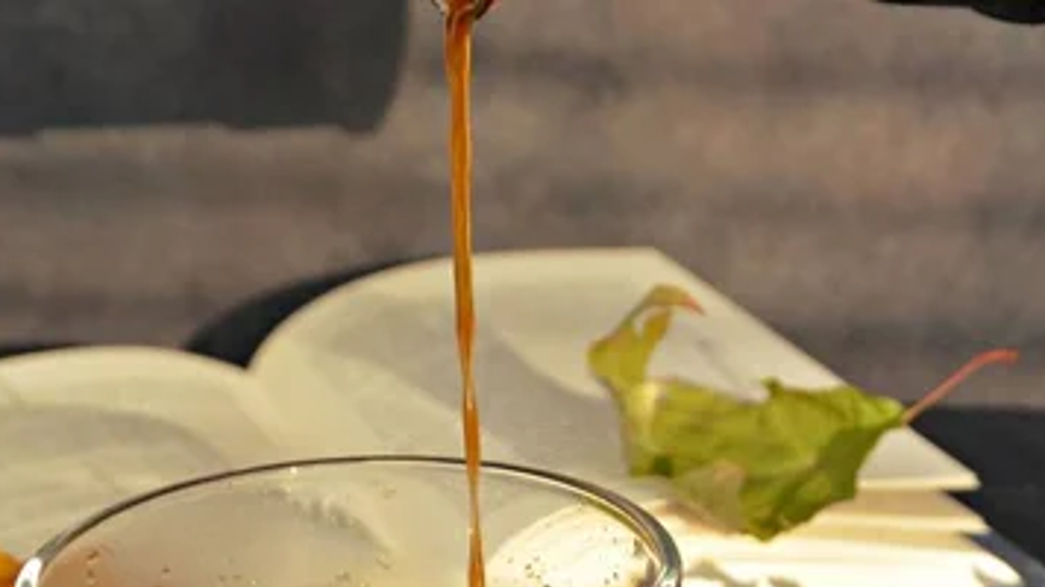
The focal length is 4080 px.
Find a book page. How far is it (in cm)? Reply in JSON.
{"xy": [538, 362], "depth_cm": 87.3}
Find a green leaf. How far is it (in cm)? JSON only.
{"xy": [735, 432], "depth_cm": 80.5}
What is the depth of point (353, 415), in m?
0.84
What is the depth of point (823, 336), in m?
0.99
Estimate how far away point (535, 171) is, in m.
0.97
